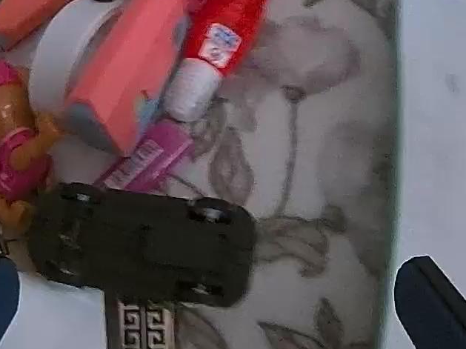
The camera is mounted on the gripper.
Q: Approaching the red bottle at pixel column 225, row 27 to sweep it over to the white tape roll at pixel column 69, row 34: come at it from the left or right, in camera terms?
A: right
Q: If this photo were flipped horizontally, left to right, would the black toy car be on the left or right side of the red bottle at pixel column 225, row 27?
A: right
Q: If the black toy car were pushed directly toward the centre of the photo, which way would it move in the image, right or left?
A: right
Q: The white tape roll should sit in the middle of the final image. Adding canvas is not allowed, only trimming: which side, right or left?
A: right
